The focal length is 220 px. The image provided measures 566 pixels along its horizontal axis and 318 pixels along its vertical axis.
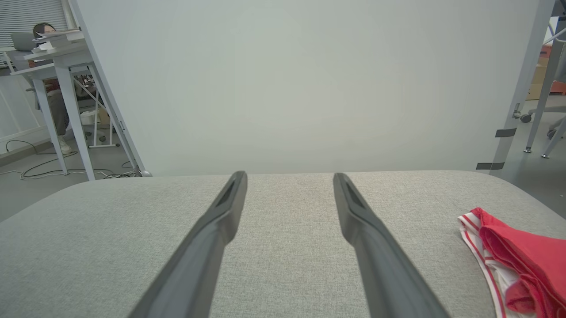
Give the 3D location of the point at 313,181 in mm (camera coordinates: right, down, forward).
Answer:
(65, 47, 451)

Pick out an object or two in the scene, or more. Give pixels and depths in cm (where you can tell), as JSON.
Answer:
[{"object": "person", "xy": [53, 95]}, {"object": "desk", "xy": [53, 55], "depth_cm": 83.3}]

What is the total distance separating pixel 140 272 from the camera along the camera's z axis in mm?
274

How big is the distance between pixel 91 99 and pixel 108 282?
111.36 inches

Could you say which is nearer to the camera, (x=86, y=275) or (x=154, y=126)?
(x=86, y=275)

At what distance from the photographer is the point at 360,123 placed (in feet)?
1.97

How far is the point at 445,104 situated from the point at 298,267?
544 millimetres

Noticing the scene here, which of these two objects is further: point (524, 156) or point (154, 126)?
point (524, 156)

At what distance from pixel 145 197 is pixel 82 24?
659 mm

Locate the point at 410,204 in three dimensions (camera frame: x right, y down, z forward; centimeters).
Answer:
(20.5, 7.3, 34.4)

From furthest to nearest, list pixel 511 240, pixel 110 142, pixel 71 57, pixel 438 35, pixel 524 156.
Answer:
pixel 110 142
pixel 524 156
pixel 71 57
pixel 438 35
pixel 511 240

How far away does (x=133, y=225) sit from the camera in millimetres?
362

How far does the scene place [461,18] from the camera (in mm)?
447

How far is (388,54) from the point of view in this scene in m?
0.51

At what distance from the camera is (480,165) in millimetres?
575

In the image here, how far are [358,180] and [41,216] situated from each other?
667 millimetres

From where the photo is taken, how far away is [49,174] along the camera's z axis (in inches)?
67.54

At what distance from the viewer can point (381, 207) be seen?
0.34m
